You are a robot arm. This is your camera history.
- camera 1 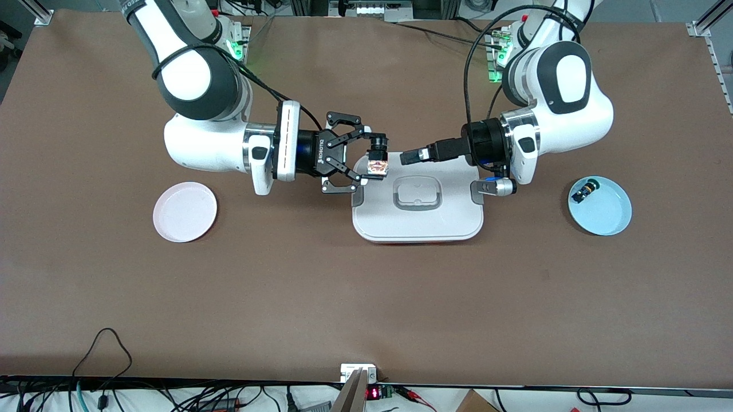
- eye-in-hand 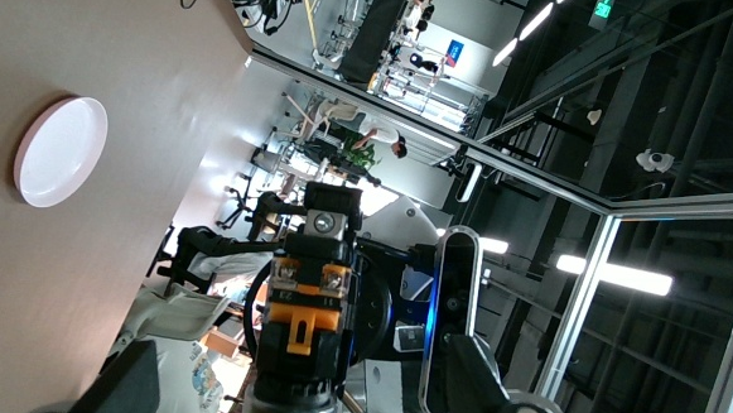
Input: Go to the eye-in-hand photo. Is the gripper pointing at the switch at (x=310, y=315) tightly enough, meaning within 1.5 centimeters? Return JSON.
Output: {"result": false}
